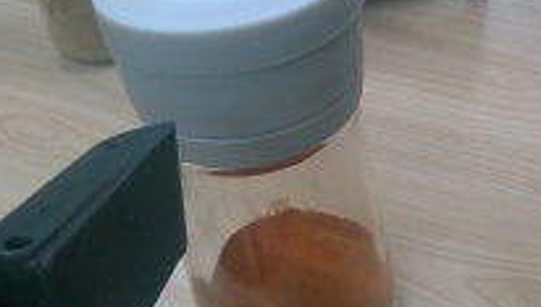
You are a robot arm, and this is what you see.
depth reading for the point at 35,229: 6.8 centimeters
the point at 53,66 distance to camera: 38.0 centimeters
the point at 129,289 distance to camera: 8.2 centimeters
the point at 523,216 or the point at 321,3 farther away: the point at 523,216
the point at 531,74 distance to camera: 30.5 centimeters
